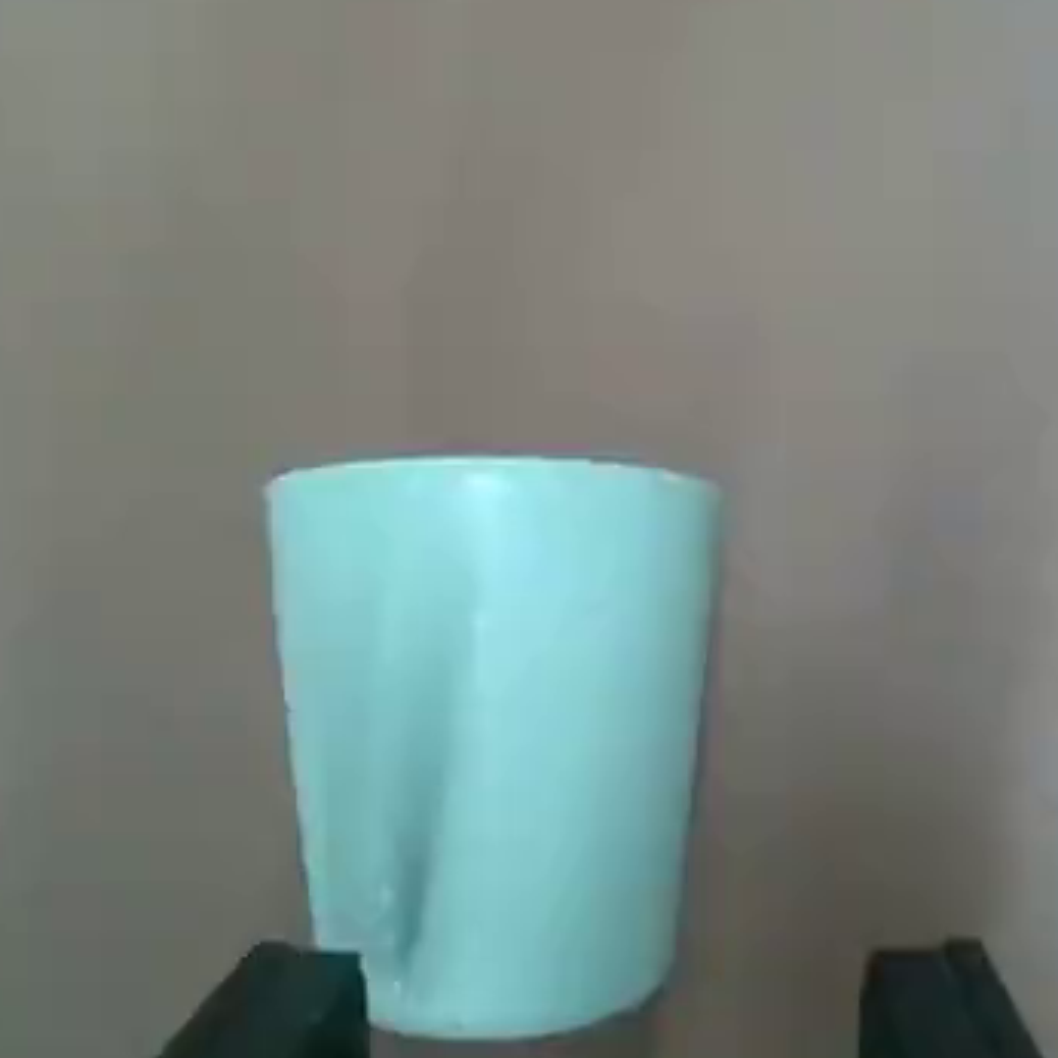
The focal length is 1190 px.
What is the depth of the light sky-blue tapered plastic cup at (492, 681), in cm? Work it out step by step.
Actual size ~ 8.4 cm
Opposite edges: (492, 460), (492, 1038)
Size in pixels = 1038 - 460 = 578 px
Depth = focal length * actual size / size in pixels = 1190 * 8.4 / 578 = 17.3 cm
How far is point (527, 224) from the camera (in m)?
0.252
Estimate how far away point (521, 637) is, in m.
0.170
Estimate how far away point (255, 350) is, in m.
0.258
